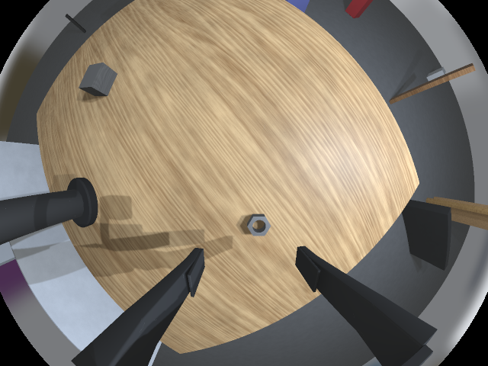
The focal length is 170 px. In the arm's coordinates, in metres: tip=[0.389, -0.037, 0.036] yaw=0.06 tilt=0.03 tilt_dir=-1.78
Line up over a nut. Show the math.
Nut: pixel (260, 230)
Going straight down, the gripper lands at: (246, 224)
Offset right in the image: about 0.018 m
Offset up in the image: about -0.006 m
Image right, in the arm's axes = (cos(yaw), sin(yaw)) = (cos(0.06), sin(0.06)) = (0.998, 0.060)
Image up, in the arm's axes = (-sin(yaw), cos(yaw)) = (-0.060, 0.998)
Move = offset right * image right + offset up * image up = 0.018 * (0.998, 0.060) + (-0.006) * (-0.060, 0.998) = (0.018, -0.005) m
Target = tip + move = (0.389, -0.037) + (0.018, -0.005) = (0.407, -0.042) m
Length of the move = sqrt(0.018^2 + (-0.005)^2) = 0.019 m
Already lined up (within 0.02 m)? 0.019 < 0.02, so yes
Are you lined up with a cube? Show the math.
Cube: pixel (98, 79)
Going straight down, the gripper lands at: (246, 224)
Offset right in the image: about -0.242 m
Offset up in the image: about 0.223 m
Image right, in the arm's axes = (cos(yaw), sin(yaw)) = (cos(0.06), sin(0.06)) = (0.998, 0.060)
Image up, in the arm's axes = (-sin(yaw), cos(yaw)) = (-0.060, 0.998)
Move = offset right * image right + offset up * image up = -0.242 * (0.998, 0.060) + 0.223 * (-0.060, 0.998) = (-0.255, 0.208) m
Target = tip + move = (0.389, -0.037) + (-0.255, 0.208) = (0.134, 0.171) m
Length of the move = sqrt((-0.255)^2 + 0.208^2) = 0.329 m
Lined up (within 0.02 m)? 0.329 >= 0.02, so no
